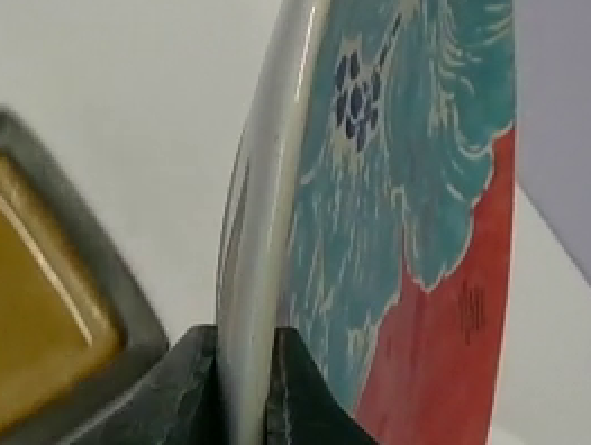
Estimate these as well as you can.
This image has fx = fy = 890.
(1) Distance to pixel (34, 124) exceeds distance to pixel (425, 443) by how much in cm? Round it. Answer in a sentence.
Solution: With pixel (425, 443) set to zero depth, pixel (34, 124) sits at 32cm.
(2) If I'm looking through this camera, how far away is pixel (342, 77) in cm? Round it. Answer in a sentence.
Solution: From the lens, pixel (342, 77) is about 19cm away.
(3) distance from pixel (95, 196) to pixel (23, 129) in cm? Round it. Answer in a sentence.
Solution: Pixel (95, 196) and pixel (23, 129) sit about 6cm from each other.
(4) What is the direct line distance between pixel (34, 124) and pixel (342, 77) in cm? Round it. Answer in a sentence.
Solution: Going straight from pixel (34, 124) to pixel (342, 77) covers 44cm.
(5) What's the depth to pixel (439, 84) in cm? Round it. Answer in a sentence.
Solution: The camera depth at pixel (439, 84) is 25cm.
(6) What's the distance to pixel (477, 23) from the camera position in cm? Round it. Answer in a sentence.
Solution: In camera coordinates, pixel (477, 23) has a depth of 26cm.
